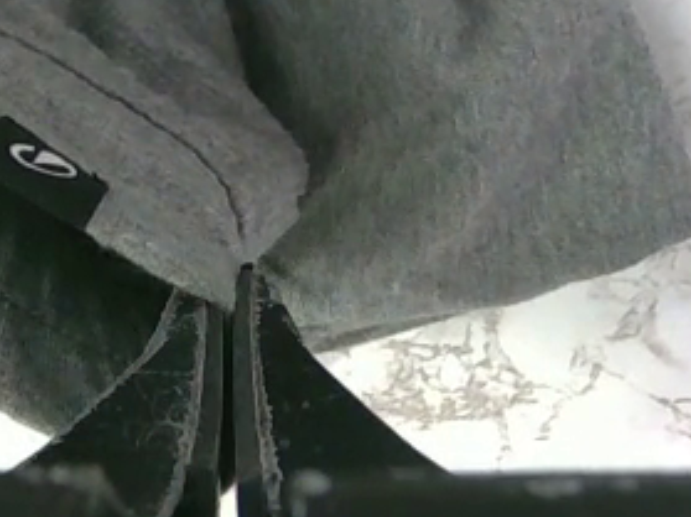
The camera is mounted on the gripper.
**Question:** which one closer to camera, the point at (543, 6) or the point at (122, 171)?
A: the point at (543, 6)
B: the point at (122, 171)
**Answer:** B: the point at (122, 171)

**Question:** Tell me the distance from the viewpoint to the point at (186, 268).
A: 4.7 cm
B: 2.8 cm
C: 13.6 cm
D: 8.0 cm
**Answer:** C: 13.6 cm

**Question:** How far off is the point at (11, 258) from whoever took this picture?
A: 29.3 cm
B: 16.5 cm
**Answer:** B: 16.5 cm

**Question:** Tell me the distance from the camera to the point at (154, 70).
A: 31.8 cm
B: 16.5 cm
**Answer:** B: 16.5 cm

